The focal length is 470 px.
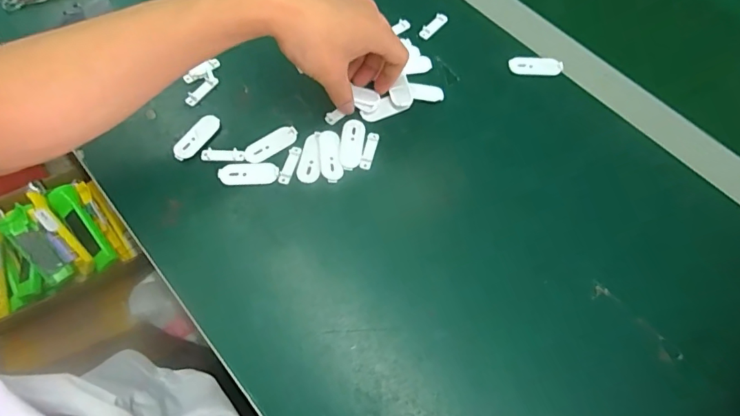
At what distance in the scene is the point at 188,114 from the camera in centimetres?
43.0

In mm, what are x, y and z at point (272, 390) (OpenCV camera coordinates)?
(-68, 128, 328)

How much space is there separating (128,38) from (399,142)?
222 mm

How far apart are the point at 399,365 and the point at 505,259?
117mm

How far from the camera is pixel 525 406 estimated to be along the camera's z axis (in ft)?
1.081

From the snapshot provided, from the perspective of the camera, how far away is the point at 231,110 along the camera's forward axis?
43.4cm

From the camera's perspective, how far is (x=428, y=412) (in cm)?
32.2

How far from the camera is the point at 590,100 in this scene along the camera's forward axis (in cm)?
43.9

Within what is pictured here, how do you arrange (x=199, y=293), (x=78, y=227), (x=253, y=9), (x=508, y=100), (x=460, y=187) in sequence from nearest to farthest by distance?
(x=253, y=9) < (x=199, y=293) < (x=460, y=187) < (x=508, y=100) < (x=78, y=227)

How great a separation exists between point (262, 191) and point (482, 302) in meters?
0.201

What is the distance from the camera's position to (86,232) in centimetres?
81.4

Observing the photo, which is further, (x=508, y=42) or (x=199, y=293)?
(x=508, y=42)

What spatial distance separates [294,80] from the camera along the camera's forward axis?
0.448 m

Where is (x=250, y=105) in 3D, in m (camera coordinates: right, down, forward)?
(-0.112, -0.096, 0.437)

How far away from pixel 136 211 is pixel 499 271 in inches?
11.64

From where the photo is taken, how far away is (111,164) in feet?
1.335

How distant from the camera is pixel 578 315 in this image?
353 mm

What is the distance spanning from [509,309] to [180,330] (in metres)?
0.527

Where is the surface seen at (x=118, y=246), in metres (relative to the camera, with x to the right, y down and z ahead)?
(-0.451, 0.068, 0.837)

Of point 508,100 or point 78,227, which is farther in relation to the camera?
point 78,227

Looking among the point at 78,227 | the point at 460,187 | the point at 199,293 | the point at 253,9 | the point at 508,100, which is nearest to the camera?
the point at 253,9

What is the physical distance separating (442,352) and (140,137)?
32.0 cm

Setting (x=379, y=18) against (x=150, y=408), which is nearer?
(x=379, y=18)
